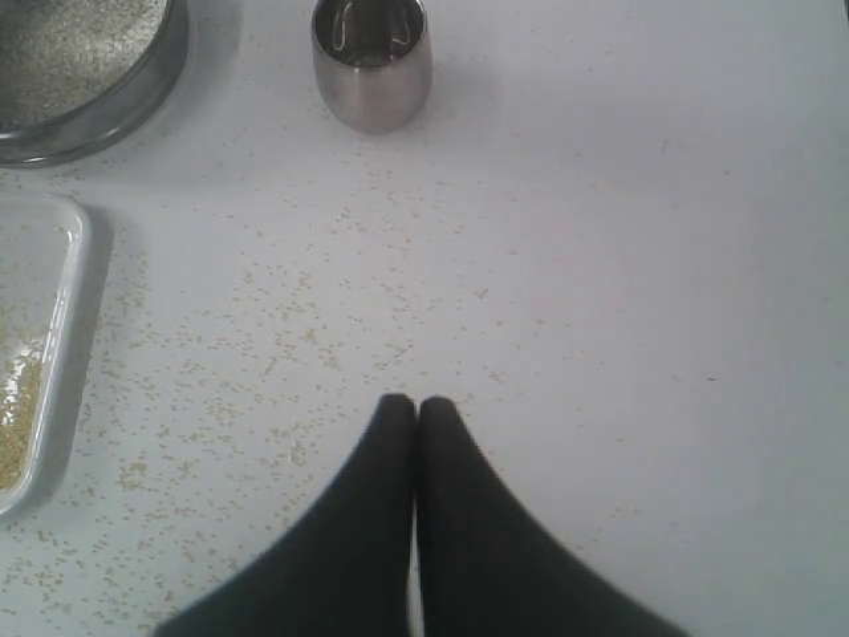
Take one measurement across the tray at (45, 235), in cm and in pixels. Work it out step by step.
True size: about 17.2 cm
Edge pixels: (45, 197), (45, 461)
Size in pixels = 461 - 197 = 264 px
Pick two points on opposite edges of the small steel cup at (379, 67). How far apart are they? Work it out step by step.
True size: about 7.4 cm
Edge pixels: (315, 67), (431, 67)
Size in pixels = 431 - 315 = 116 px
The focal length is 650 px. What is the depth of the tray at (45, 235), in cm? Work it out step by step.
Depth = focal length * true size / size in pixels = 650 * 17.2 / 264 = 42.3 cm
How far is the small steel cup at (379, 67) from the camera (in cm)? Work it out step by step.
Depth = focal length * true size / size in pixels = 650 * 7.4 / 116 = 41.5 cm
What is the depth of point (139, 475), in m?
0.381
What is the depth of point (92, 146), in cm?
45.0
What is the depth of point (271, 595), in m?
0.065
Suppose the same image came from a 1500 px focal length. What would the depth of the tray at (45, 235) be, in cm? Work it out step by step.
Depth = focal length * true size / size in pixels = 1500 * 17.2 / 264 = 97.7 cm
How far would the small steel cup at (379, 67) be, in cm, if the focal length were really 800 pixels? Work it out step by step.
Depth = focal length * true size / size in pixels = 800 * 7.4 / 116 = 51.0 cm
